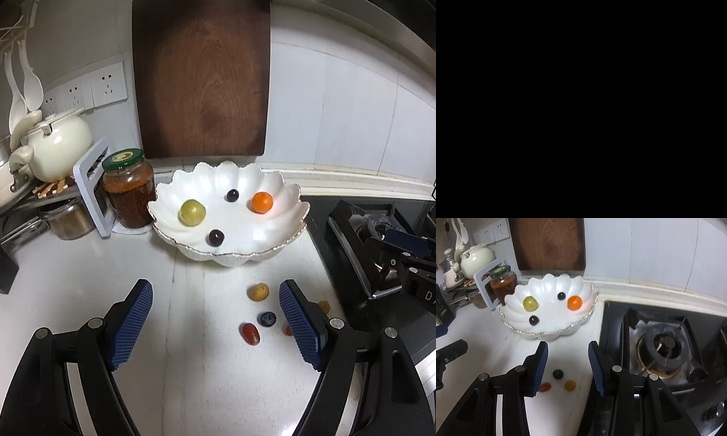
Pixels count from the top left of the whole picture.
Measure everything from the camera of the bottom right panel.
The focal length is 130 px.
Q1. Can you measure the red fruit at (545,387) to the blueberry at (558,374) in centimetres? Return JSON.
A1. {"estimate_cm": 3.8}

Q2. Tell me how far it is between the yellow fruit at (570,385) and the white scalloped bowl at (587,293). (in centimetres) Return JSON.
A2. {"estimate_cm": 27.4}

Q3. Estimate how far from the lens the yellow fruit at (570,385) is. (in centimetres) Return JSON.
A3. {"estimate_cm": 21.2}

